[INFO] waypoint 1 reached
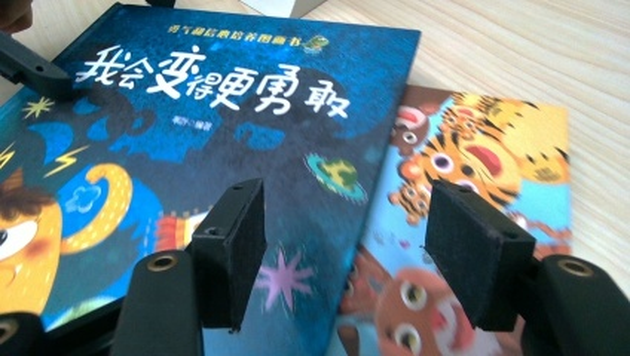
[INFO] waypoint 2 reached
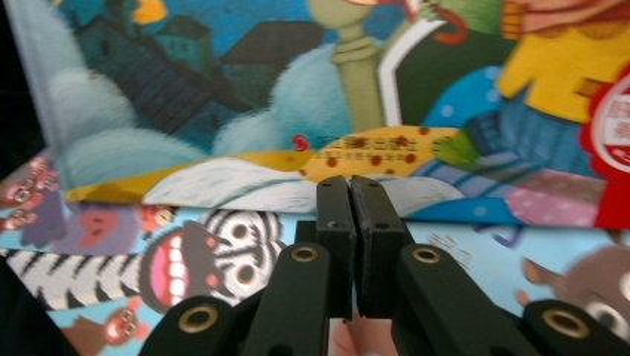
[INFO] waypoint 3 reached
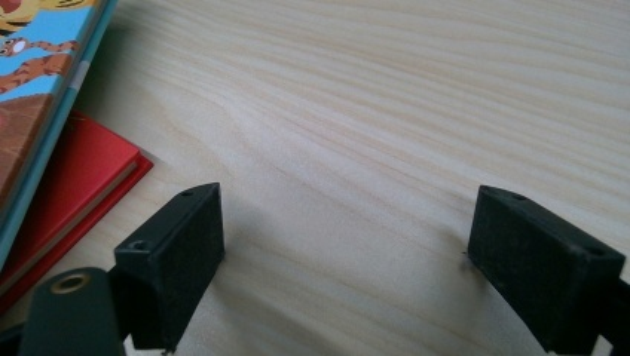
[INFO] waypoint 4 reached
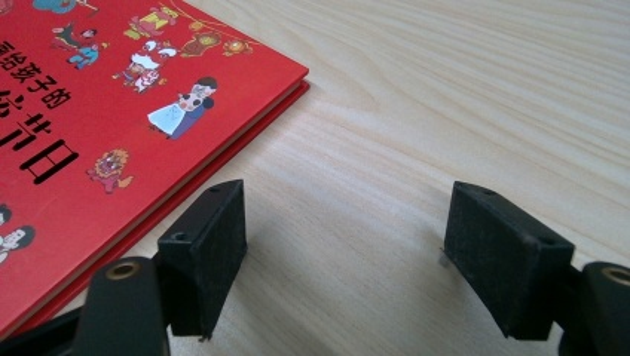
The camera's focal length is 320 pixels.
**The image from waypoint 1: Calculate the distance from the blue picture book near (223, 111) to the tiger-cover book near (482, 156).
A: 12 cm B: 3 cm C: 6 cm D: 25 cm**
A: 12 cm

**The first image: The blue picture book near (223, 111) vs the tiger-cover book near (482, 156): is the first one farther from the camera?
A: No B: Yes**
B: Yes

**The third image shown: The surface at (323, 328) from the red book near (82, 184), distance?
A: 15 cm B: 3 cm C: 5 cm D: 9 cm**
D: 9 cm

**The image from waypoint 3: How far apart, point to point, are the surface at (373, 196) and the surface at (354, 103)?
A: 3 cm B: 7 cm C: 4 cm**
C: 4 cm

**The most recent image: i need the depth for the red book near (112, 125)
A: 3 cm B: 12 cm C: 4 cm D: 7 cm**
B: 12 cm

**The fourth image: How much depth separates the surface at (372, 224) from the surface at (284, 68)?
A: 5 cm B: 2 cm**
B: 2 cm

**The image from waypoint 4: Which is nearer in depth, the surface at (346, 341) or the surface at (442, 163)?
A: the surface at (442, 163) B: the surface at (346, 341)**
B: the surface at (346, 341)

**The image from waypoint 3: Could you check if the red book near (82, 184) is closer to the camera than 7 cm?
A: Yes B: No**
B: No

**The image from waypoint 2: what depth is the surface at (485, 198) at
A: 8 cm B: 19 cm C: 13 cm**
C: 13 cm

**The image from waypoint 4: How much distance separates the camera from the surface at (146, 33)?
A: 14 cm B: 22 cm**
A: 14 cm

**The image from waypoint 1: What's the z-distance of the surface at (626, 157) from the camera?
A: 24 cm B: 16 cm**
B: 16 cm

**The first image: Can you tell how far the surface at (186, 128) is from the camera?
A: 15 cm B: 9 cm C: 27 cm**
A: 15 cm

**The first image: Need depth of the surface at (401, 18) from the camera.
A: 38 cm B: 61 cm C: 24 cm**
C: 24 cm

